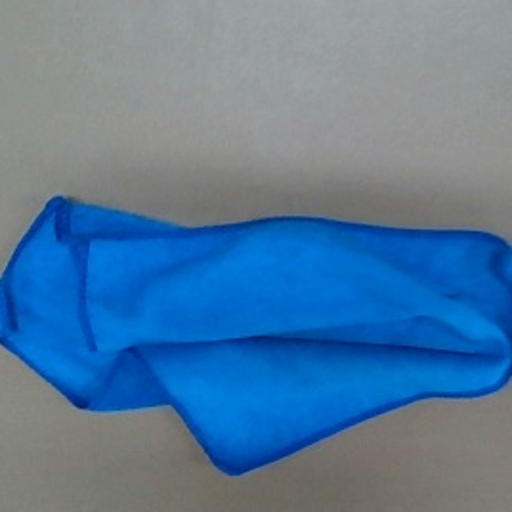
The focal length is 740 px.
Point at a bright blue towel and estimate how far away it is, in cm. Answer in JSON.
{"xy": [283, 331], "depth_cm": 46.1}
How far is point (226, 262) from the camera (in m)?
0.447
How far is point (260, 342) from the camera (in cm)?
46.6
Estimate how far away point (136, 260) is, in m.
0.449
